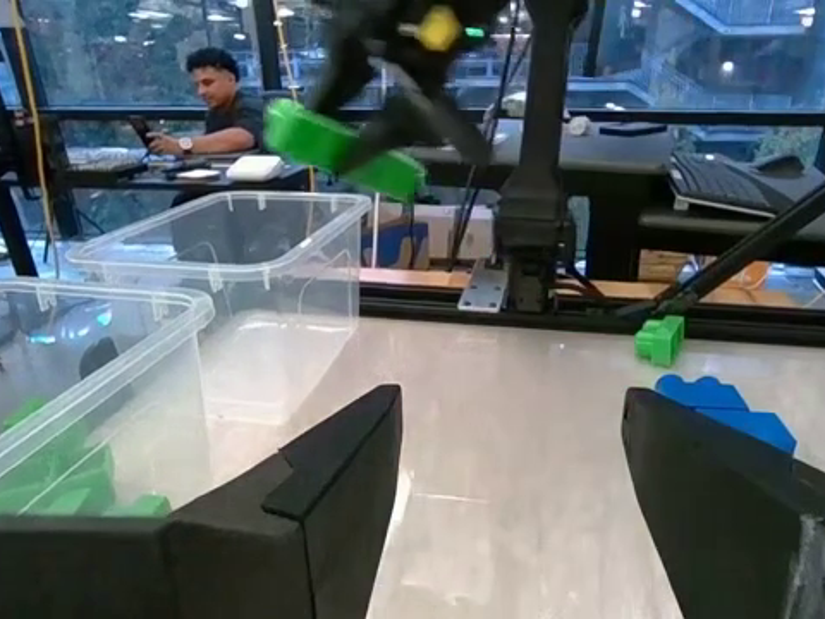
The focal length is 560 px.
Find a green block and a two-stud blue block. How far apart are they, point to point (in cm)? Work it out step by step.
Green block: at (660, 336), depth: about 56.6 cm
Two-stud blue block: at (710, 396), depth: about 45.8 cm
Difference across the image: about 4.6 cm
Depth difference = 56.6 - 45.8 = 10.8 cm
Total distance = sqrt(difference across the image^2 + depth difference^2) = sqrt(4.6^2 + 10.8^2) = 11.7 cm
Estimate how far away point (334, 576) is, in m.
0.07
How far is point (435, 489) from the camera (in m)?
0.40
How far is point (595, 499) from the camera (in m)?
0.39
